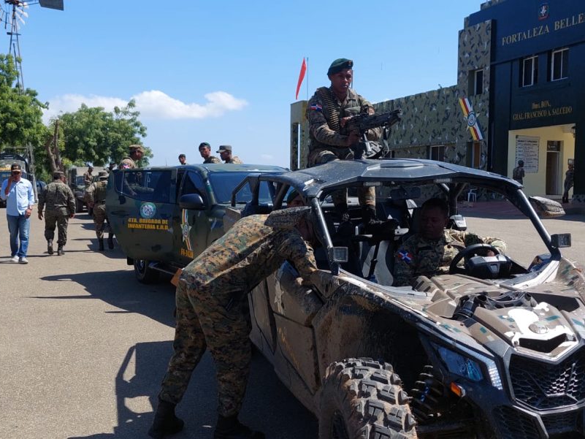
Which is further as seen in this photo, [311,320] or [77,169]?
[77,169]

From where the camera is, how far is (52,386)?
15.6 feet

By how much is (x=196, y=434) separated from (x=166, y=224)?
14.9 feet

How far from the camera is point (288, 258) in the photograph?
3.46 m

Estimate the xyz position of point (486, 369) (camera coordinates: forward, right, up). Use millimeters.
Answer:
(2378, 761, -592)

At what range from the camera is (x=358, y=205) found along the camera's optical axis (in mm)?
5035

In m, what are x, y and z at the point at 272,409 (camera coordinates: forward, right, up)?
(4.19, -0.14, -1.30)

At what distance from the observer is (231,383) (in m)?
3.65

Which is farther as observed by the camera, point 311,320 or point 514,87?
point 514,87

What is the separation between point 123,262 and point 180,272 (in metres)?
7.90

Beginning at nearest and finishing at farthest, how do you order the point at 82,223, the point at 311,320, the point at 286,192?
the point at 311,320 → the point at 286,192 → the point at 82,223

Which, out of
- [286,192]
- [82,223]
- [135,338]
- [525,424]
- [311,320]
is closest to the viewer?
[525,424]

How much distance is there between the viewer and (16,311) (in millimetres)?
7348

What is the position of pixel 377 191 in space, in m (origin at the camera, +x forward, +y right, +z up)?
(5.65, 0.79, 0.26)

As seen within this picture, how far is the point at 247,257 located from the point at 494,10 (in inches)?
1035

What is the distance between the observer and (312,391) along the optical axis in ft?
10.9

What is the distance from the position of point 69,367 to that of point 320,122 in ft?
9.73

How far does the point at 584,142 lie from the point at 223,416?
853 inches

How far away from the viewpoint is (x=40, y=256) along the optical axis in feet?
40.8

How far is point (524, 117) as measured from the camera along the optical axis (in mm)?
24714

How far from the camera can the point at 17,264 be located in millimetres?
11287

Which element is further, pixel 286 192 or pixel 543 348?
pixel 286 192

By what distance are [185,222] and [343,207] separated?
3362mm
